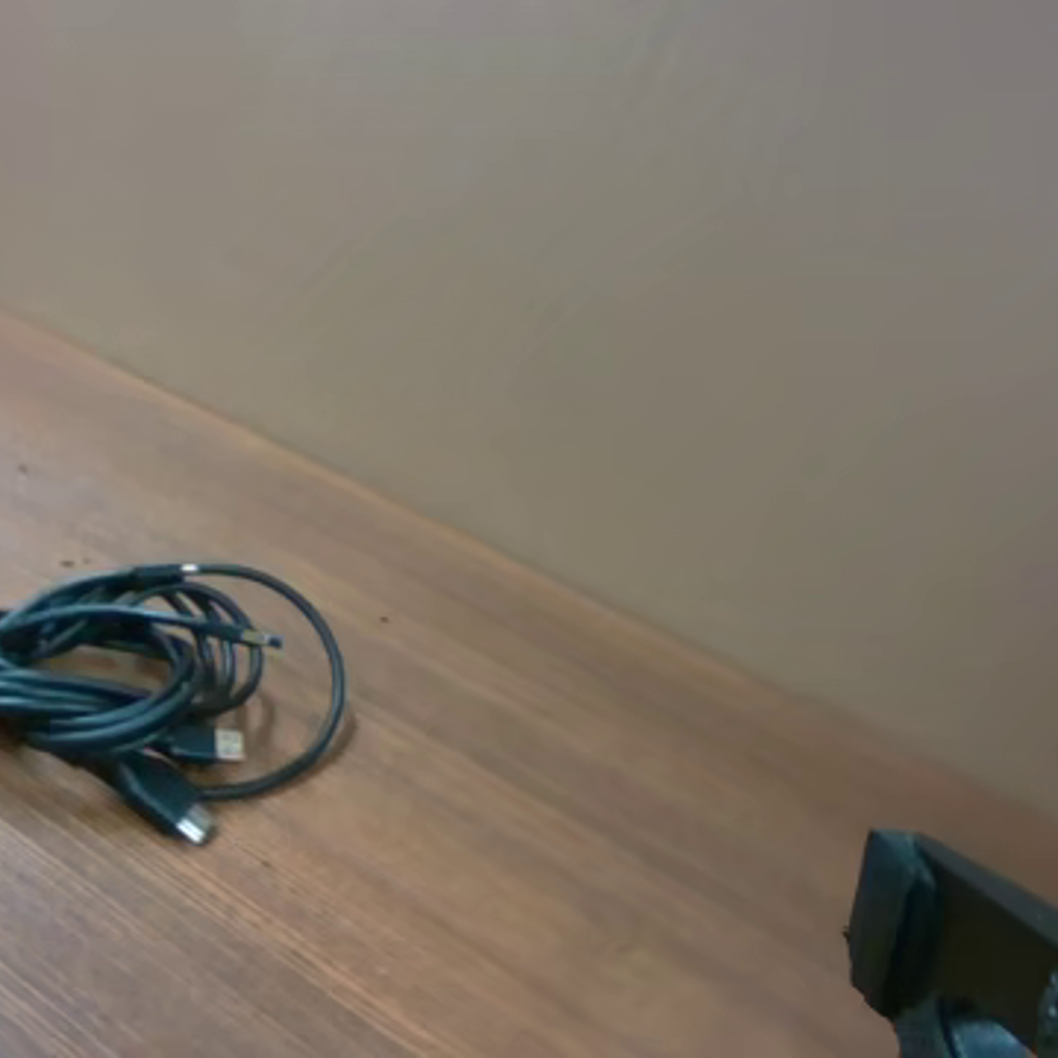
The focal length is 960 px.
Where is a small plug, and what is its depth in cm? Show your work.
Location: (154, 789)
Opposite edges: (126, 760), (207, 841)
Size in the image = sqrt((207 - 126)^2 + (841 - 760)^2) = 115 px
True size ≈ 4.2 cm
Distance = focal length * true size / size in the image = 960 * 4.2 / 115 = 35.1 cm
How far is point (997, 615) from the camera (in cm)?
55.0
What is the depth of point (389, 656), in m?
0.500
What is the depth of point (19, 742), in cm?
36.2
